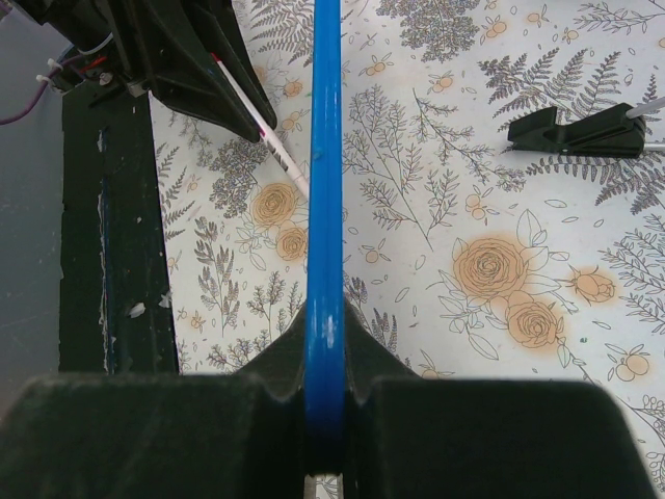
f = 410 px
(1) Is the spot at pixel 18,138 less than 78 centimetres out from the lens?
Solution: Yes.
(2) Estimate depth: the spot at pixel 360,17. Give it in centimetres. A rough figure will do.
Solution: 37
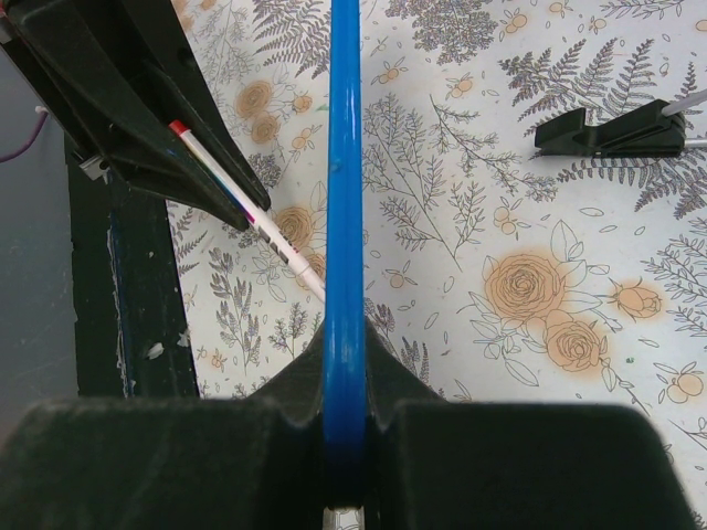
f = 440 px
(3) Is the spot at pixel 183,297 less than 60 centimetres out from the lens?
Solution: Yes.
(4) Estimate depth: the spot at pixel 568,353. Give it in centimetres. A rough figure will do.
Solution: 23
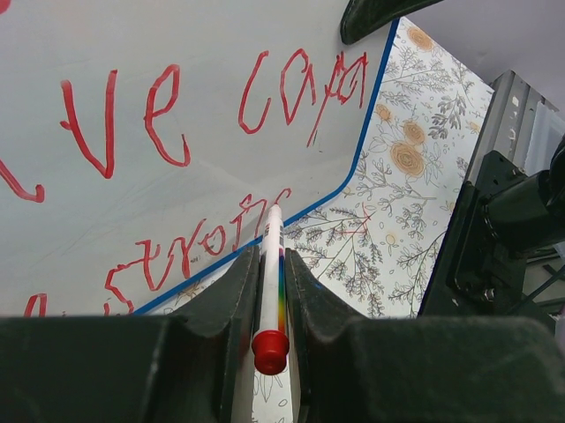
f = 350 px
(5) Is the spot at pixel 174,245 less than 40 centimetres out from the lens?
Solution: Yes.
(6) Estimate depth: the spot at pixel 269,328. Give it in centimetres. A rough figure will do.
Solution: 10
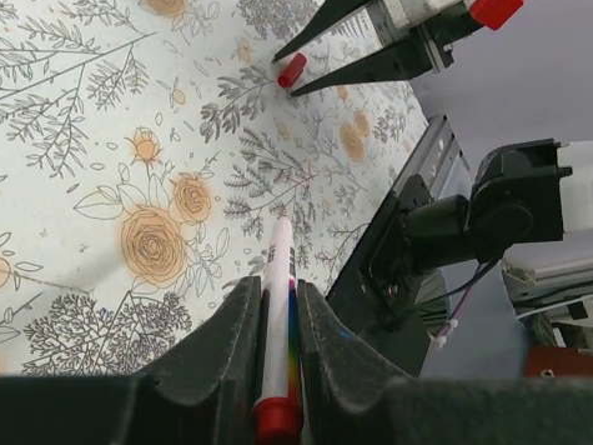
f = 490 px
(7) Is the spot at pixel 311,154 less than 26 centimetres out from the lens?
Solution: No.
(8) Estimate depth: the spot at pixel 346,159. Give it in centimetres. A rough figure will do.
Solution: 44
